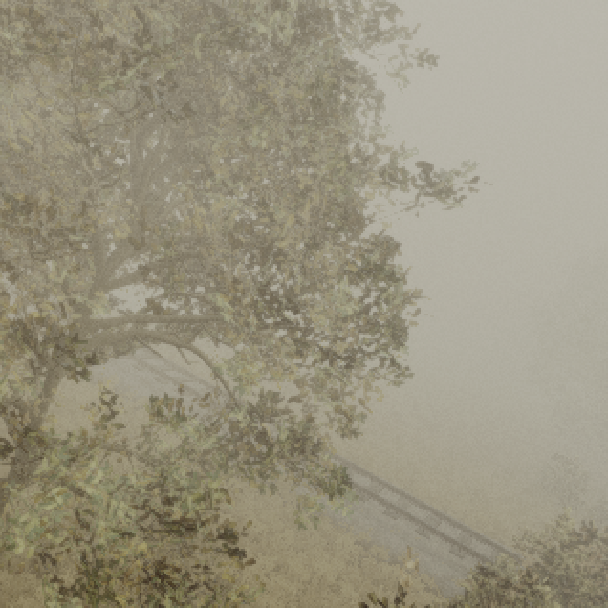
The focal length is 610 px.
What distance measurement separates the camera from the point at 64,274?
30.2ft

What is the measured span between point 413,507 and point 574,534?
6444mm

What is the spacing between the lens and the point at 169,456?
31.5ft

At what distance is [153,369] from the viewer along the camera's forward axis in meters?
22.2

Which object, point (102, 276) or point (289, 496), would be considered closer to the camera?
point (102, 276)

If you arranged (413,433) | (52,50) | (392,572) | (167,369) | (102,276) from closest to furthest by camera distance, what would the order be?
(52,50), (102,276), (392,572), (167,369), (413,433)

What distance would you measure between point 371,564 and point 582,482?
58.2ft

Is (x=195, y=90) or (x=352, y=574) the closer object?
(x=195, y=90)

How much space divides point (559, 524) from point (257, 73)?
1217 centimetres

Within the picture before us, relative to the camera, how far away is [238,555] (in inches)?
301

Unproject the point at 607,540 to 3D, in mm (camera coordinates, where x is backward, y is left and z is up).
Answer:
(-13535, -6446, -4938)

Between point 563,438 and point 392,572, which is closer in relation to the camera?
point 392,572

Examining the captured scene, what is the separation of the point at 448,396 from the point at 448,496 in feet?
79.4

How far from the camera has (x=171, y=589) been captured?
7.79 meters

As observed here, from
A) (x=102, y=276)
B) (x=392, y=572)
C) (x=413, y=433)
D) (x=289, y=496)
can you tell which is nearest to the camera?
(x=102, y=276)

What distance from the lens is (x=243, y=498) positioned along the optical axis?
16.6 metres

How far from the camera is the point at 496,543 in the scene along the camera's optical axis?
18719 mm

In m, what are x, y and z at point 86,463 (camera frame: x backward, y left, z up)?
(-7.76, 2.67, -1.92)

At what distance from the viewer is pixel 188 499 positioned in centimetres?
788

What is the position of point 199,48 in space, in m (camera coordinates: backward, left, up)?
(-7.23, 1.28, 3.15)

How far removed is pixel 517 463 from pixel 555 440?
14.8 meters
